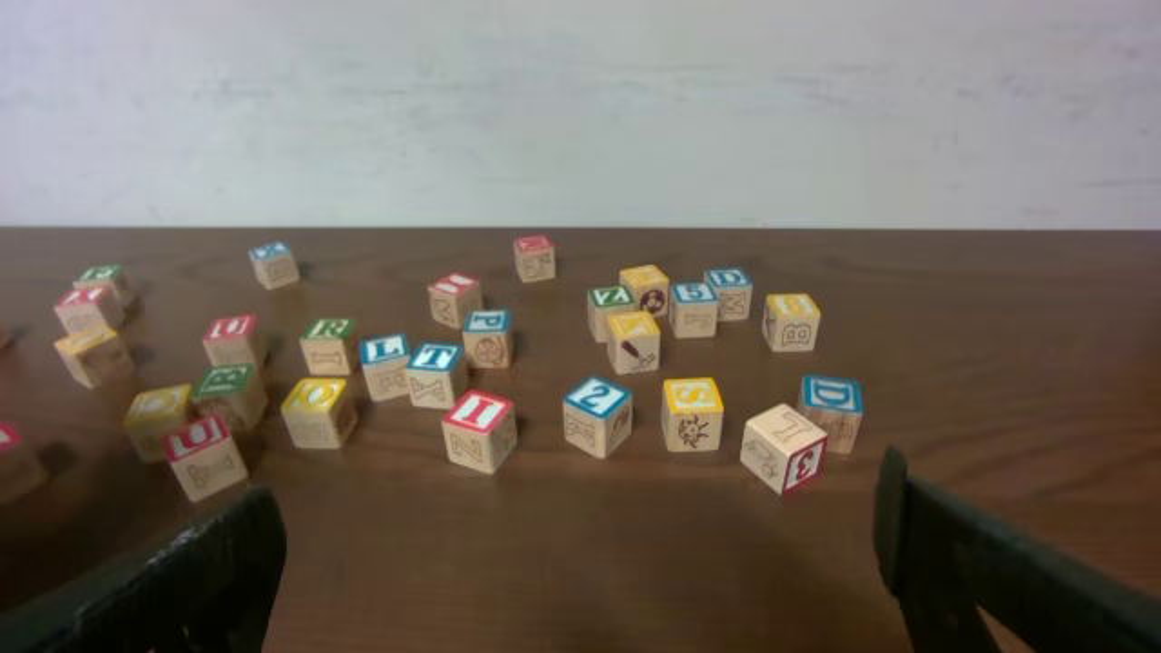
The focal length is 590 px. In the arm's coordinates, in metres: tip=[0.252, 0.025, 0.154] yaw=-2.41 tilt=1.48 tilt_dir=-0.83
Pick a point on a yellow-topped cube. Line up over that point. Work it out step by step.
Yellow-topped cube: at (320, 418)
Going straight down, the gripper lands: below the picture
Gap right in the picture ~ -0.155 m
Gap up in the picture ~ 0.197 m
Picture right, in the arm's axes = (cos(yaw), sin(yaw)) = (cos(-2.41), sin(-2.41)) = (-0.744, -0.668)
Picture up, in the arm's axes = (-sin(yaw), cos(yaw)) = (0.668, -0.744)
Move = gap right * picture right + gap up * picture up = -0.155 * (-0.744, -0.668) + 0.197 * (0.668, -0.744) = (0.247, -0.043) m
Goal = tip + move = (0.252, 0.025) + (0.247, -0.043) = (0.499, -0.018) m
Distance to move = sqrt(0.247**2 + (-0.043)**2) = 0.251 m
Already lined up (within 0.02 m)? 0.251 >= 0.02, so no
